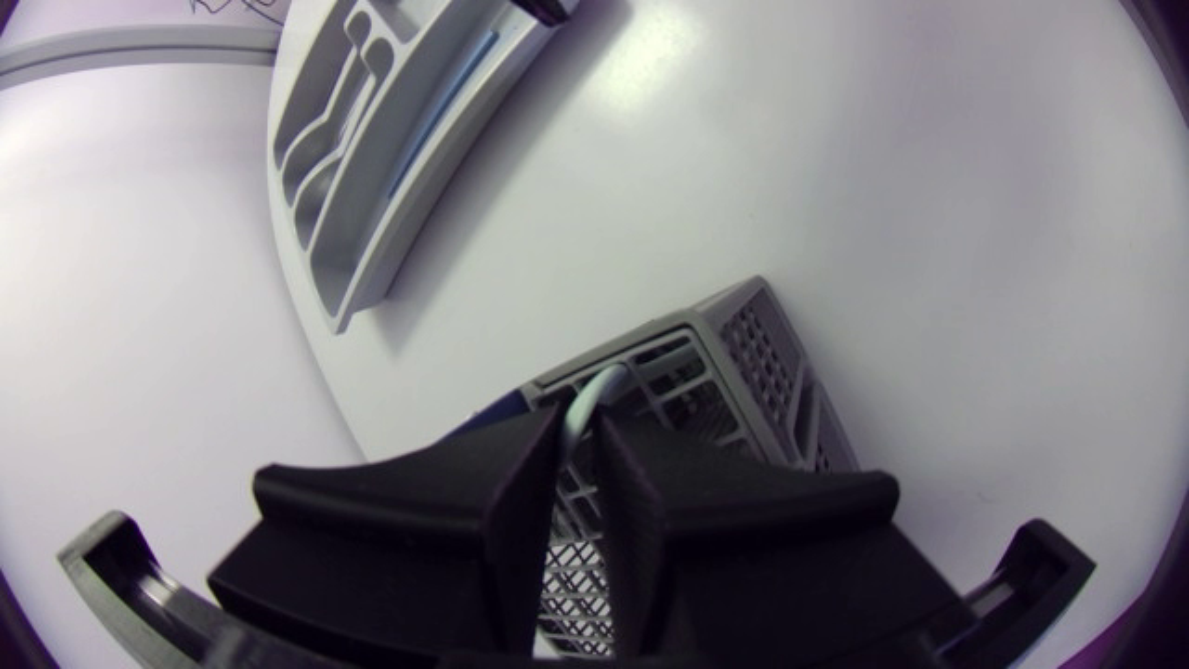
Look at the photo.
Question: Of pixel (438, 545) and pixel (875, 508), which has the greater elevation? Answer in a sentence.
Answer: Pixel (438, 545) is higher.

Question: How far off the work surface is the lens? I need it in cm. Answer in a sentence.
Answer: It's 21.6 centimeters up.

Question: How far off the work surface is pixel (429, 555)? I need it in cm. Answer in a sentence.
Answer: Its height is 19.7 centimeters.

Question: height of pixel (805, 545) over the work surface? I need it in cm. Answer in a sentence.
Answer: It's 17.3 centimeters up.

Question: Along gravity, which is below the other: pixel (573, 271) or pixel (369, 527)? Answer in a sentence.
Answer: It's pixel (573, 271).

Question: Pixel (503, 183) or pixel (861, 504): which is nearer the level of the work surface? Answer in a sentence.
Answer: Pixel (503, 183) is lower.

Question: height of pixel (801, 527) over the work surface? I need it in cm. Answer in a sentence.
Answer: It's 17.5 centimeters up.

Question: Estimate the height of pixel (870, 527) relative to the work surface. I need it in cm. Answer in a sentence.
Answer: Its height is 16.8 centimeters.

